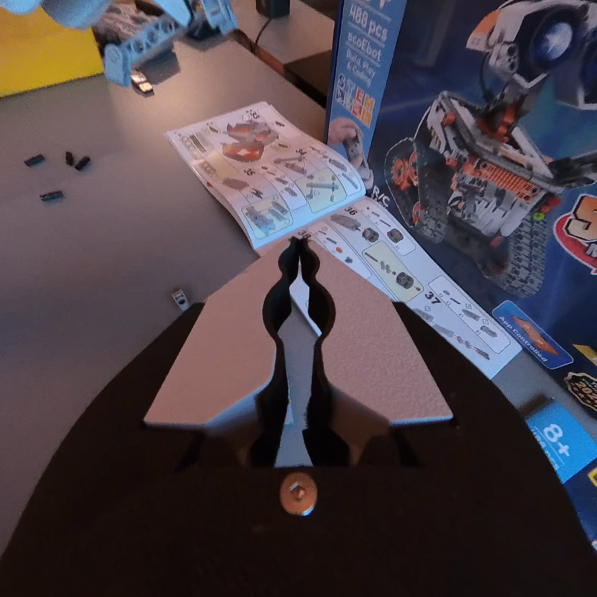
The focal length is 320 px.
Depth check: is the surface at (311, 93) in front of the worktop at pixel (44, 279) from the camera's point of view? no
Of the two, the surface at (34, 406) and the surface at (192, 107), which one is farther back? surface at (192, 107)
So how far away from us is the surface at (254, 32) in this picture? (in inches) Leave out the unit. 17.9
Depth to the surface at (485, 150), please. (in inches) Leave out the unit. 7.2
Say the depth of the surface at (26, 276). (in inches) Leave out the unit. 9.7
